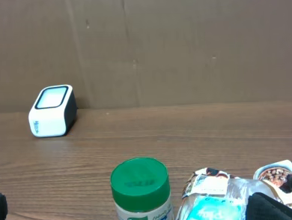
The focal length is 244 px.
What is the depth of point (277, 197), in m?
0.263
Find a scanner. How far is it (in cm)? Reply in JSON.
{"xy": [52, 110], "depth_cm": 55.8}
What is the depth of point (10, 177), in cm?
45.0
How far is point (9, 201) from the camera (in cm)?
38.9
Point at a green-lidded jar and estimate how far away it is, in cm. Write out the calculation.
Pixel: (141, 200)
Edge pixels: (115, 206), (170, 199)
Apparent size = sqrt((170 - 115)**2 + (206 - 199)**2) = 55 px
True size ~ 5.9 cm
Depth = focal length * true size / apparent size = 244 * 5.9 / 55 = 26.2 cm
